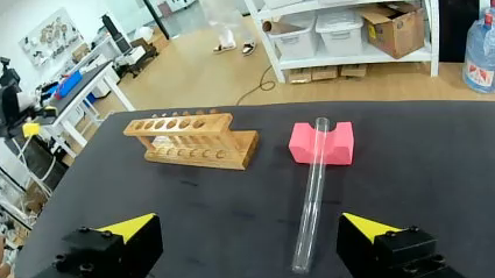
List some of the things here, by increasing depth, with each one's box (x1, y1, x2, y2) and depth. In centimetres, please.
1. pink foam block: [289, 122, 354, 165]; 29.1 cm
2. wooden test tube rack: [123, 112, 259, 170]; 39.9 cm
3. brown cardboard box: [358, 2, 425, 58]; 116.7 cm
4. white desk: [47, 63, 135, 157]; 133.4 cm
5. white plastic storage bin: [316, 9, 363, 56]; 136.3 cm
6. white metal shelf: [280, 42, 432, 70]; 141.5 cm
7. white plastic storage bin: [269, 14, 318, 59]; 156.6 cm
8. brown cardboard box: [340, 64, 367, 78]; 156.9 cm
9. brown cardboard box: [312, 66, 338, 81]; 169.7 cm
10. brown cardboard box: [288, 67, 312, 84]; 177.6 cm

